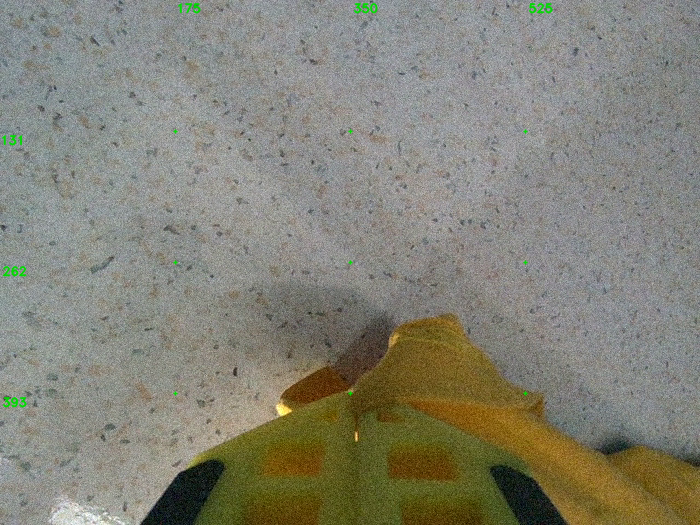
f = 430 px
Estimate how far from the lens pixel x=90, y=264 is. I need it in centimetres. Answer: 13.6 centimetres
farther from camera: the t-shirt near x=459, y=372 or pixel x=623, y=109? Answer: Pixel x=623, y=109
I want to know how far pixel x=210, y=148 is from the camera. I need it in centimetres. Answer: 15.0 centimetres
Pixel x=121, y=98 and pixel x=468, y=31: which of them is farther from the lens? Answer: Pixel x=468, y=31
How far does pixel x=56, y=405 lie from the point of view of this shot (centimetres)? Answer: 13.3 centimetres
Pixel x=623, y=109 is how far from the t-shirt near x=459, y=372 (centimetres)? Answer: 18.6 centimetres
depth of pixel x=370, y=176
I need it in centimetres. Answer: 17.5 centimetres
